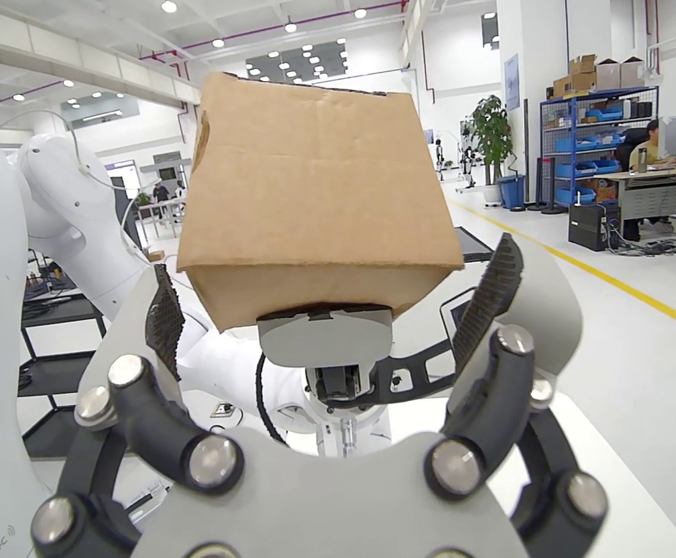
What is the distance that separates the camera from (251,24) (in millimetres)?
5749

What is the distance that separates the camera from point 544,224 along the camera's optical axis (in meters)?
3.937

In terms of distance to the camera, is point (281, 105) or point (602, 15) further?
point (602, 15)

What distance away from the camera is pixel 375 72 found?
6433mm

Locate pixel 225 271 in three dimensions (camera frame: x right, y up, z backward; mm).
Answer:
(-30, 2, -86)

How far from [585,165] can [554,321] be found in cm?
496.1

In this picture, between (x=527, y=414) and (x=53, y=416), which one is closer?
(x=527, y=414)

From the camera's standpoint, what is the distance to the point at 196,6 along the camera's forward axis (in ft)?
15.698

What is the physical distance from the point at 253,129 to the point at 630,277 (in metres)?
3.295

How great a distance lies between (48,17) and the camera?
4.071m

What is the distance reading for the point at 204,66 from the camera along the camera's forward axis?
6376 millimetres

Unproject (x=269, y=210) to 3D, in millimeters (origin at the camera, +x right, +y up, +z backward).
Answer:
(-19, 19, -88)

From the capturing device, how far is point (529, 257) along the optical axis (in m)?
0.084

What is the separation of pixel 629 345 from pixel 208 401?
247.6 centimetres

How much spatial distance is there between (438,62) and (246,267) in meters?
7.625

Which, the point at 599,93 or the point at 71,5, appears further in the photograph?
the point at 71,5

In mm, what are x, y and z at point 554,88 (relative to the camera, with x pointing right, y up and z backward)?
(2780, 2436, -3710)

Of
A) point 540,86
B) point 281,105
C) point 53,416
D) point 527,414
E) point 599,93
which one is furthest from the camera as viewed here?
point 540,86

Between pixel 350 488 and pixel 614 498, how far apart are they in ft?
2.117

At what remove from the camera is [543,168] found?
420.2 cm

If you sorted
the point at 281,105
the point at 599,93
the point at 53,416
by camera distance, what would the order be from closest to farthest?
the point at 281,105 < the point at 53,416 < the point at 599,93

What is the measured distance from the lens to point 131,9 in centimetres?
451.3

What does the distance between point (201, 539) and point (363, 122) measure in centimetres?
11.1
